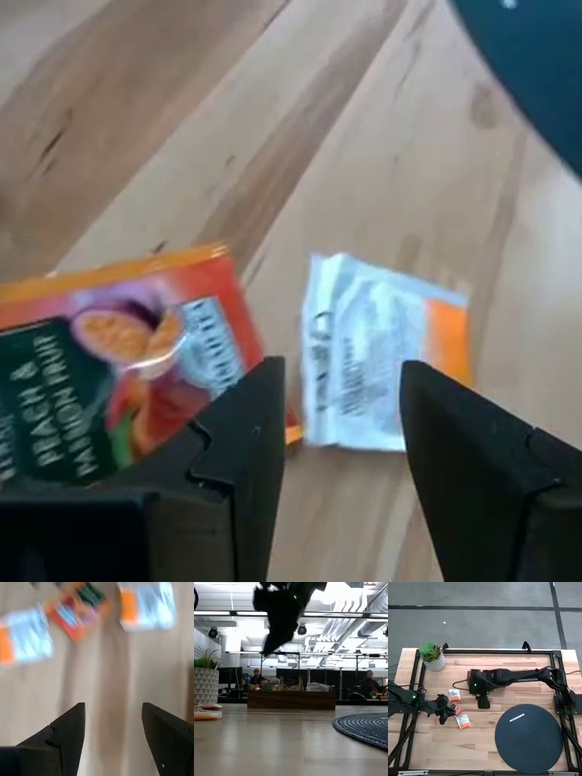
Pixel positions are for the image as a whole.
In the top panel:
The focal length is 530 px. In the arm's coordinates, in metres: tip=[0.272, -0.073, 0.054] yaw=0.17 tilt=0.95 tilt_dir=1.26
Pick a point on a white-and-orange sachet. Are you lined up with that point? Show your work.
White-and-orange sachet: pixel (375, 373)
Spot straight below the gripper: (234, 437)
Error right in the picture ≈ 0.049 m
Error up in the picture ≈ 0.026 m
Picture right, in the arm's axes = (cos(yaw), sin(yaw)) = (cos(0.17), sin(0.17)) = (0.986, 0.169)
Picture up, in the arm's axes = (-sin(yaw), cos(yaw)) = (-0.169, 0.986)
Move = error right × picture right + error up × picture up = 0.049 × (0.986, 0.169) + 0.026 × (-0.169, 0.986) = (0.044, 0.034) m
Goal = tip + move = (0.272, -0.073) + (0.044, 0.034) = (0.316, -0.039) m
Length of the move = √(0.044² + 0.034²) = 0.056 m
Lined up (within 0.02 m)? 0.056 ≥ 0.02, so no
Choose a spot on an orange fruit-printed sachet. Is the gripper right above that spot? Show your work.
Orange fruit-printed sachet: pixel (92, 380)
Spot straight below the gripper: (234, 437)
Error right in the picture ≈ -0.042 m
Error up in the picture ≈ 0.009 m
Picture right, in the arm's axes = (cos(yaw), sin(yaw)) = (cos(0.17), sin(0.17)) = (0.986, 0.169)
Picture up, in the arm's axes = (-sin(yaw), cos(yaw)) = (-0.169, 0.986)
Move = error right × picture right + error up × picture up = -0.042 × (0.986, 0.169) + 0.009 × (-0.169, 0.986) = (-0.043, 0.002) m
Goal = tip + move = (0.272, -0.073) + (-0.043, 0.002) = (0.229, -0.071) m
Length of the move = √((-0.043)² + 0.002²) = 0.043 m
Lined up (within 0.02 m)? 0.043 ≥ 0.02, so no
